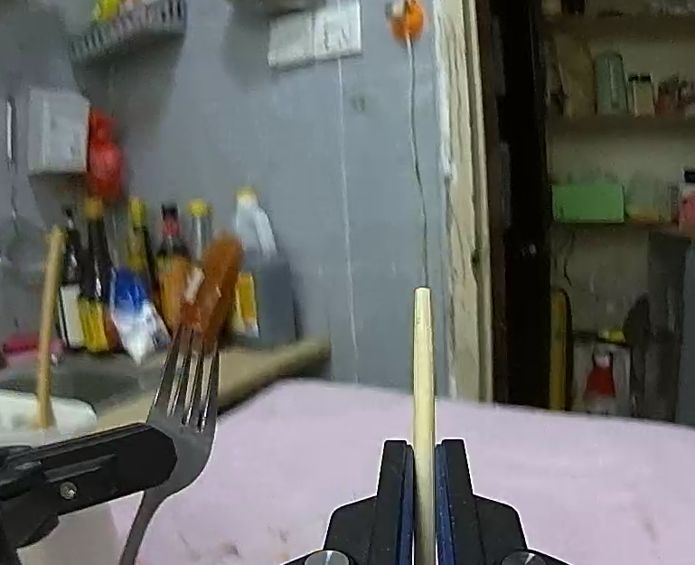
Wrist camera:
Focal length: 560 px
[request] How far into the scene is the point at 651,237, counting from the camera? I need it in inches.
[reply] 53.9
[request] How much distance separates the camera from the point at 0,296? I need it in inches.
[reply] 35.6
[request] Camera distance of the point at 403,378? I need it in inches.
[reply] 34.5
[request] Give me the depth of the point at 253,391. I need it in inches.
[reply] 29.4
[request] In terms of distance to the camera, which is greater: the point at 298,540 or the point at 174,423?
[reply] point at 298,540
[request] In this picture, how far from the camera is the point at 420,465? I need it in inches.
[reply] 4.4
